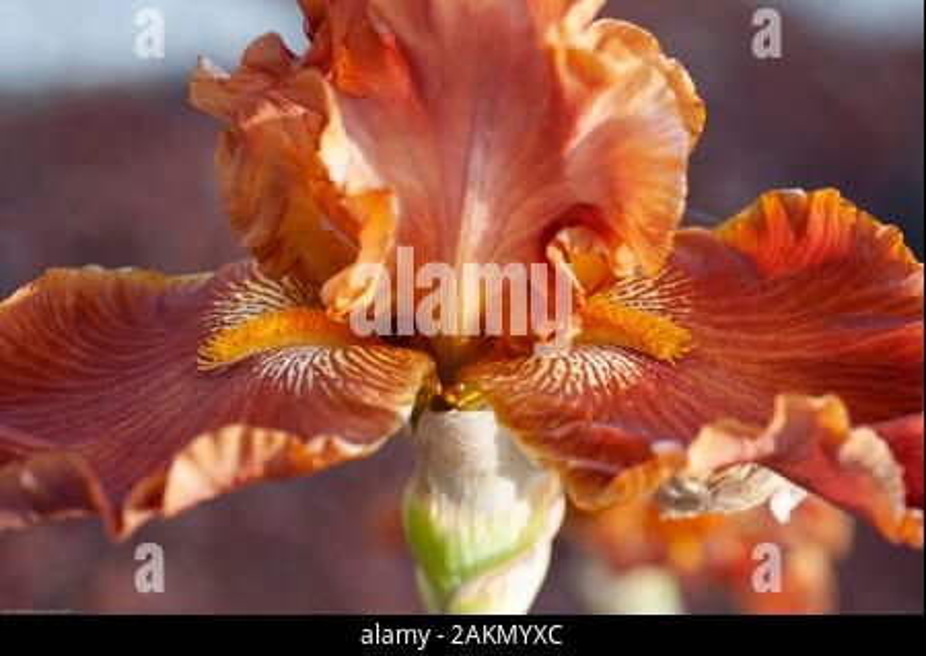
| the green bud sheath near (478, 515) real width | 2.5cm. |
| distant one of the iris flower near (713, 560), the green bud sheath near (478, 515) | The iris flower. |
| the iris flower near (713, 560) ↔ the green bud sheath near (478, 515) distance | 25.4cm. |
